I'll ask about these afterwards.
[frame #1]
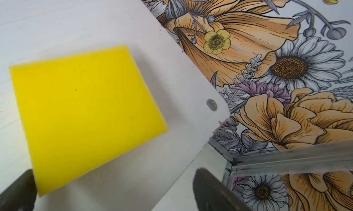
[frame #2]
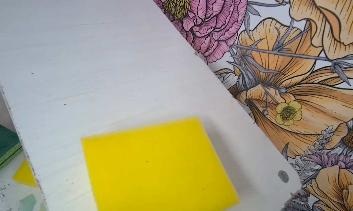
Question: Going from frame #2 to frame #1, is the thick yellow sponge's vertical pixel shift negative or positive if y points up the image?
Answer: Positive.

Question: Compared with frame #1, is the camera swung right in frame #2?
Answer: No.

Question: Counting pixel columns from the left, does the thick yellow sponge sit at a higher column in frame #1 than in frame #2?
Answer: No.

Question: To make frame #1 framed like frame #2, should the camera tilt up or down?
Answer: Up.

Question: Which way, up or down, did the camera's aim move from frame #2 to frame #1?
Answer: Down.

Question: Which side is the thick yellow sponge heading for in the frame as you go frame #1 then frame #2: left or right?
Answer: Right.

